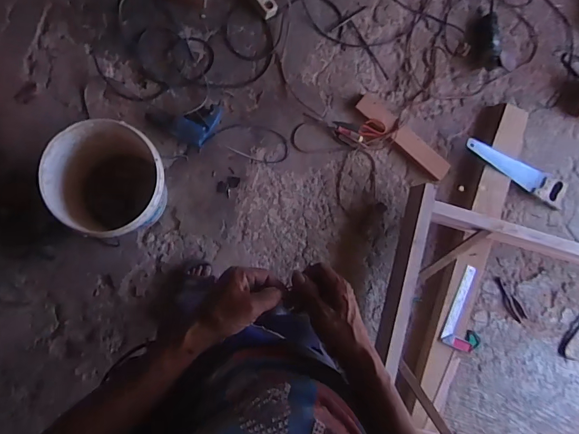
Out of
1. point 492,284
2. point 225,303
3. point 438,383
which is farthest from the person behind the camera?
point 492,284

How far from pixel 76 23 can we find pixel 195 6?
0.428 metres

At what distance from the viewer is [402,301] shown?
1338 mm

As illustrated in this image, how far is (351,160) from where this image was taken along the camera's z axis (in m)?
1.494

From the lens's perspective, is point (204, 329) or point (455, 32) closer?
point (204, 329)

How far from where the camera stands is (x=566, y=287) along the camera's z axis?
5.485ft

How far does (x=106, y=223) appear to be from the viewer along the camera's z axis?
123.1 centimetres

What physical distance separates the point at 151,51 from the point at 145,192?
0.544 meters

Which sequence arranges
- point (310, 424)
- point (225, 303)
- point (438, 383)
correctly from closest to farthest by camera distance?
point (310, 424) → point (225, 303) → point (438, 383)

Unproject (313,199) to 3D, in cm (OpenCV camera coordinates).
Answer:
(8.6, -6.4, 146.2)

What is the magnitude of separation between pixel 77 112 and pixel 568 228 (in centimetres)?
196.2

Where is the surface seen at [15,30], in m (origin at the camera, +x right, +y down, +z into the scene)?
(-0.956, -0.651, 1.252)

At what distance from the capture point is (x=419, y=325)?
4.804 feet

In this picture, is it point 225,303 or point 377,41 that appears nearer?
point 225,303

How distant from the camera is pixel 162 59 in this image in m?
1.359

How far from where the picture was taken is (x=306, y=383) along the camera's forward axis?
0.439 meters

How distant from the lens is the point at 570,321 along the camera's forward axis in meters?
1.685

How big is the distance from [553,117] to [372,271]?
98.4cm

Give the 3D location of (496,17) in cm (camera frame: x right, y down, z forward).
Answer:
(81.8, -79.9, 162.9)

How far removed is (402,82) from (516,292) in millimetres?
949

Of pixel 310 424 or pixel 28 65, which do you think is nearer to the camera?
pixel 310 424

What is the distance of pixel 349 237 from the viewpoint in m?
1.480

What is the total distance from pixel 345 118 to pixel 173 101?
0.651m
